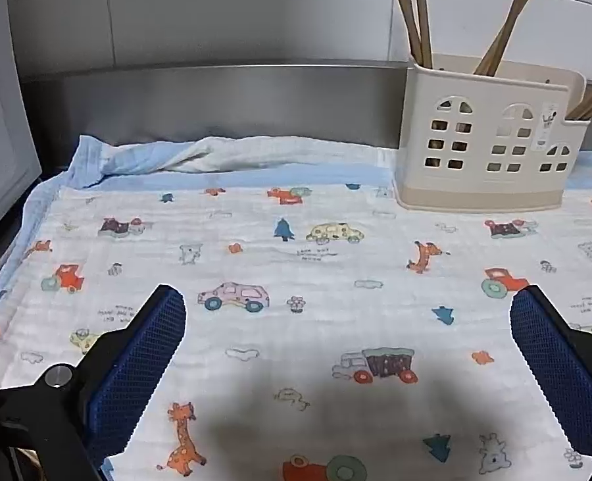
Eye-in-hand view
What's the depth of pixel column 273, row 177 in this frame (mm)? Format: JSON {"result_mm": 428}
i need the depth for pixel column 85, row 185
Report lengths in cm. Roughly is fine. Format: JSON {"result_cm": 42}
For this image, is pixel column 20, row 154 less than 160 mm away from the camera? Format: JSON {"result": false}
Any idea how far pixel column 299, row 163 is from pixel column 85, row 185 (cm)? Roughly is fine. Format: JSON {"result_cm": 25}
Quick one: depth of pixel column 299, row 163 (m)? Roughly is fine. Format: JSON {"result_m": 0.44}
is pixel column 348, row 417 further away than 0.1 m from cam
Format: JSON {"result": true}
